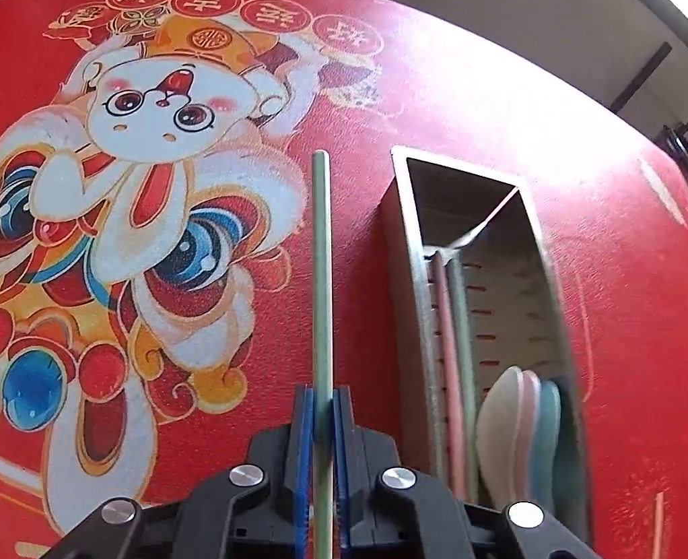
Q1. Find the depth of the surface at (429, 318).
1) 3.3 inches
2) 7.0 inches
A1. 2) 7.0 inches

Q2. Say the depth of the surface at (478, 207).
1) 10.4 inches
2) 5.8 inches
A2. 1) 10.4 inches

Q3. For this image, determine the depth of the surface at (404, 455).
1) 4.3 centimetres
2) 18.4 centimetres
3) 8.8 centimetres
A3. 2) 18.4 centimetres

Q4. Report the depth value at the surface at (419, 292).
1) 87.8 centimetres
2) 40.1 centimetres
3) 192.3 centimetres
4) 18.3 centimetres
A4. 4) 18.3 centimetres

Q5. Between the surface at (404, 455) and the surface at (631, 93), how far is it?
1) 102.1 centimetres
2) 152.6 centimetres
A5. 2) 152.6 centimetres

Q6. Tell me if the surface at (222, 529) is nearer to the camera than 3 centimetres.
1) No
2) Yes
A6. 1) No

